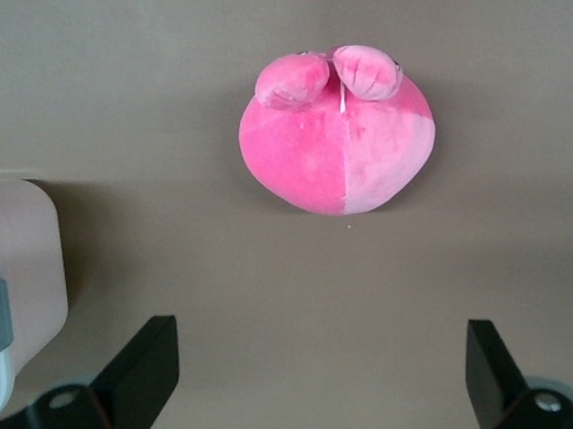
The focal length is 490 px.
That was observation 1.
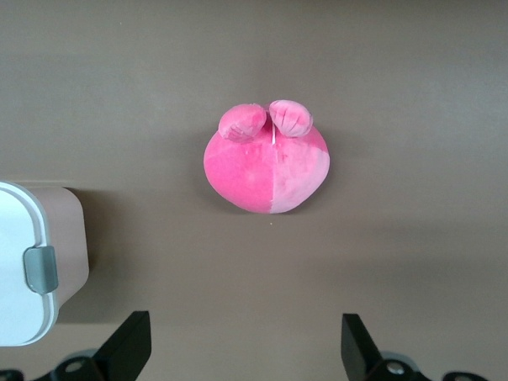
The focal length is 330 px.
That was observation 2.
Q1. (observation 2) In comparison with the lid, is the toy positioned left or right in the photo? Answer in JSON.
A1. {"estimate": "right"}

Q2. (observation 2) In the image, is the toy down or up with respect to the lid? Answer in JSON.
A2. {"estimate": "up"}

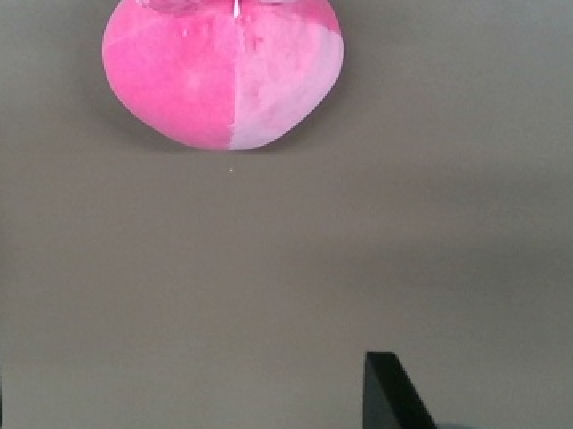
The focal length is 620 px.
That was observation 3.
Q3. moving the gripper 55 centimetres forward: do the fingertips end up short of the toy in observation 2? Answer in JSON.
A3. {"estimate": false}

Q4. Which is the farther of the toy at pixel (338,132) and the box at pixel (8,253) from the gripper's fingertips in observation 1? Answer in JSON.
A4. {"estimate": "box"}

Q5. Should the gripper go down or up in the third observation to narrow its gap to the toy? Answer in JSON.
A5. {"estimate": "up"}

